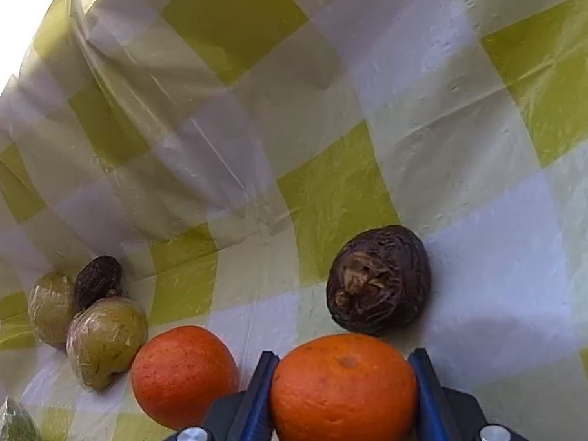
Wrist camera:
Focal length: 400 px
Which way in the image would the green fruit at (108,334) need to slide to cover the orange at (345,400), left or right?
right
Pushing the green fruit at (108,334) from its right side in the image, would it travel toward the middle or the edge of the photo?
the edge
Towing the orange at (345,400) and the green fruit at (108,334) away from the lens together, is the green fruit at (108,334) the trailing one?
no
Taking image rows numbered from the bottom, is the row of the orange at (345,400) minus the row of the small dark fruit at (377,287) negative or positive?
negative
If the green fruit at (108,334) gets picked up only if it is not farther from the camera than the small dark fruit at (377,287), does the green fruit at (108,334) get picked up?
no
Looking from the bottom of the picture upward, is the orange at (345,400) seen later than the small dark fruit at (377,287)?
no
